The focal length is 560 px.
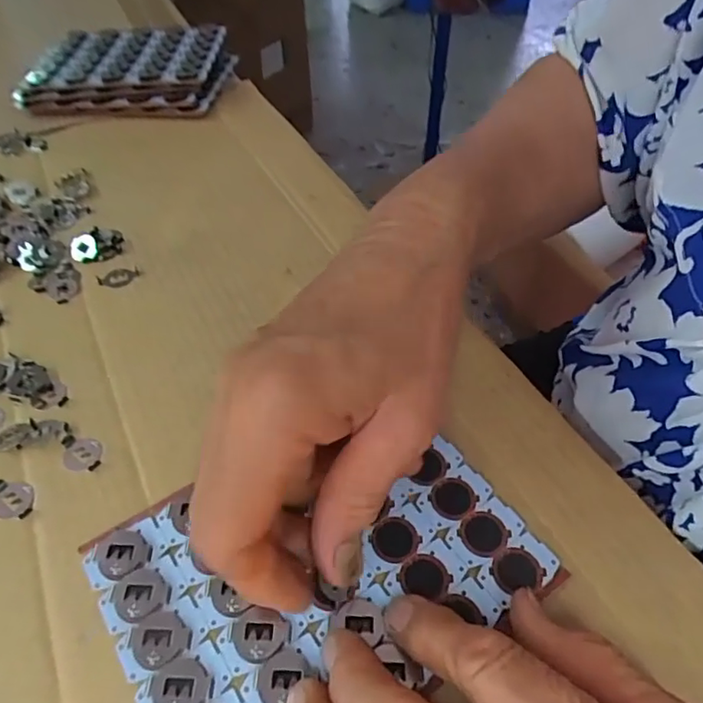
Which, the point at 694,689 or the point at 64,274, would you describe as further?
the point at 64,274

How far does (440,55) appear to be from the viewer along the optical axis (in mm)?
1293

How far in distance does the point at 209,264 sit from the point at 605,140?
22.8 centimetres

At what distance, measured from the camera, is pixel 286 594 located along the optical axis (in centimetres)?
18.6

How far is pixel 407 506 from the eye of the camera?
0.231 meters

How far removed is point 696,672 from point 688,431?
87mm

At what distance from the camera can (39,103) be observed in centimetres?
44.1

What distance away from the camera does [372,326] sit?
0.170 m

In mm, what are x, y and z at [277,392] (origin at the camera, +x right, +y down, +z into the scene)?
(-21, 12, 160)

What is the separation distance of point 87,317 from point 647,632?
0.966 ft

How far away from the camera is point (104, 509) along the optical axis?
0.236 m

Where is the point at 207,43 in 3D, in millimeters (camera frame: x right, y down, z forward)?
(-121, -258, 470)

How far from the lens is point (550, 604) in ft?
0.675

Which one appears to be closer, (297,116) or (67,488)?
(67,488)

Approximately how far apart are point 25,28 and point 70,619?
680mm

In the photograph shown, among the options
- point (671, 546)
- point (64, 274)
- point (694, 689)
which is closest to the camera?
point (694, 689)

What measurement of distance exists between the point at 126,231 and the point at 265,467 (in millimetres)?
249

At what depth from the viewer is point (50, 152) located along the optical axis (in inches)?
16.30

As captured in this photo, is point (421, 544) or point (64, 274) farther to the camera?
point (64, 274)

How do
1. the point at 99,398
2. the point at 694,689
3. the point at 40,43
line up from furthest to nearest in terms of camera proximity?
the point at 40,43, the point at 99,398, the point at 694,689

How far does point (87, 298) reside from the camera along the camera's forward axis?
0.316 m

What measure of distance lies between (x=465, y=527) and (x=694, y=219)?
6.20 inches

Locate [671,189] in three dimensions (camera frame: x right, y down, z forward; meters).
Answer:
(0.137, -0.069, 0.241)
